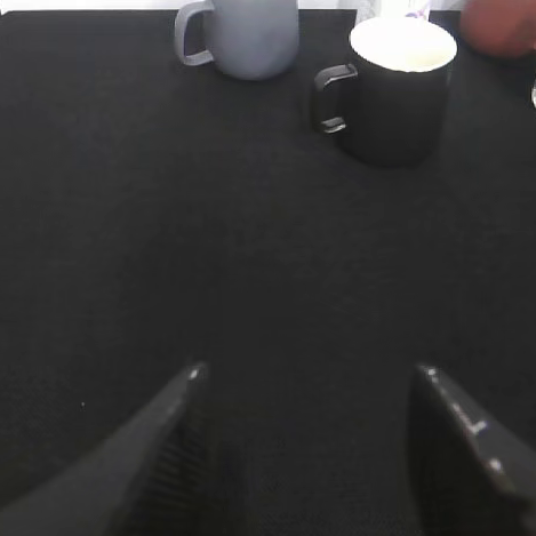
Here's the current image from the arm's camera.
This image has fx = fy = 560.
If the robot picked up the grey mug, would it need to carry it left or right to reach the black cup?
right
relative to the side handle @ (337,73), is the grey mug left or right in the picture?
left
Moving the gripper 8 inches ahead, are its fingertips carried past the side handle? Yes or no?
No.
